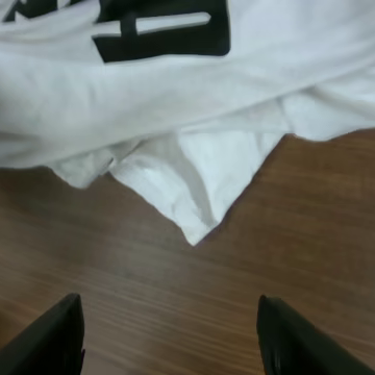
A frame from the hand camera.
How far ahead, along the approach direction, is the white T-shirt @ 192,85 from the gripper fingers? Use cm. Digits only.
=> 17.5
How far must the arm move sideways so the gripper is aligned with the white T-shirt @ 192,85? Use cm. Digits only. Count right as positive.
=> 0.9
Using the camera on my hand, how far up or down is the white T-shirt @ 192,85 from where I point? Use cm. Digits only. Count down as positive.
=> -3.7
